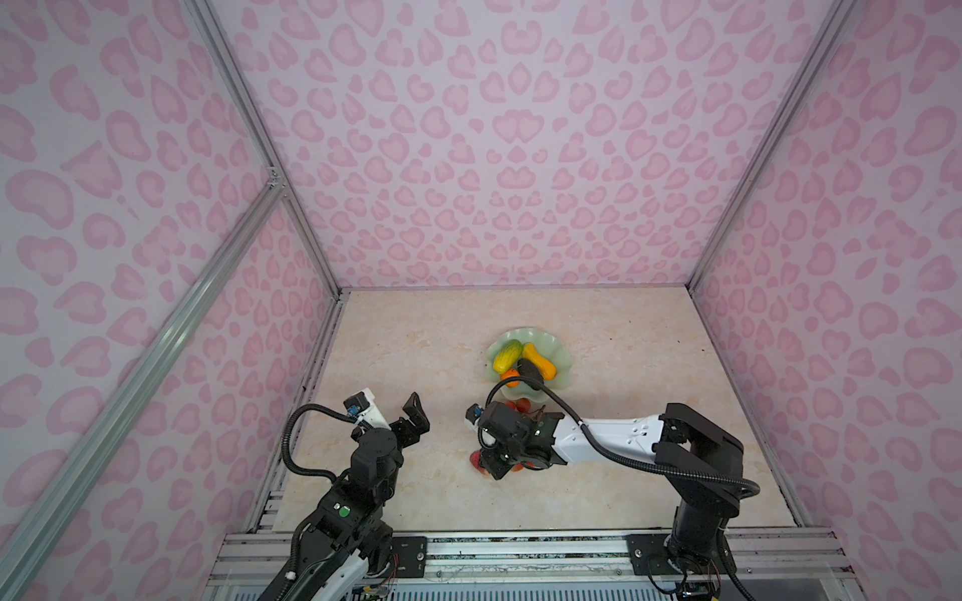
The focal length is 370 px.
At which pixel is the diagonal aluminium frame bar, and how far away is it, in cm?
(222, 257), 74.7 cm
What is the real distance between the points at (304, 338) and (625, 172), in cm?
101.5
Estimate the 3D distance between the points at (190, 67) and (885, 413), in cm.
142.2
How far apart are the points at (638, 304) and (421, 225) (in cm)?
71.9
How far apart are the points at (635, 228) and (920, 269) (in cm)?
59.8
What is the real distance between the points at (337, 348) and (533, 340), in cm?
57.0
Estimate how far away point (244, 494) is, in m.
0.837
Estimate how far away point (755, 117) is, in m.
0.868
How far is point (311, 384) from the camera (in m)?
1.036
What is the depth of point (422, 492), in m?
0.834
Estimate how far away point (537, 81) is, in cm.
82.5
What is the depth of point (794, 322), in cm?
87.6
